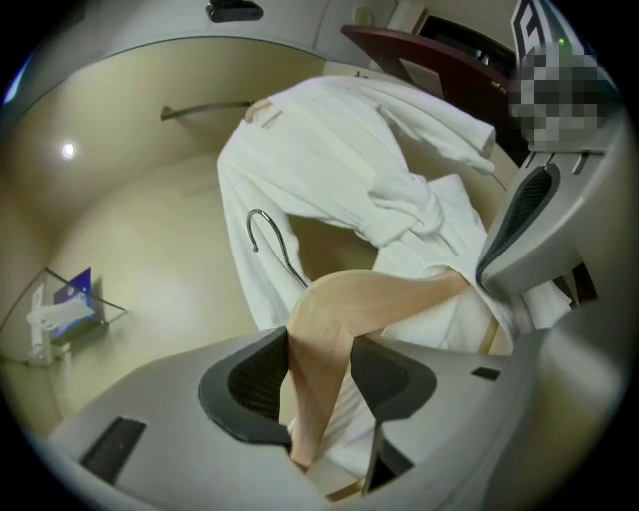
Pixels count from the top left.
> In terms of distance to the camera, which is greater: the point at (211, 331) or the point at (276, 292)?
point at (211, 331)
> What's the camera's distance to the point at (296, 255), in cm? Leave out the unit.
24.3
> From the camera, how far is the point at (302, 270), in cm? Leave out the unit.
23.3
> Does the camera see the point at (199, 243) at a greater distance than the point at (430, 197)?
Yes
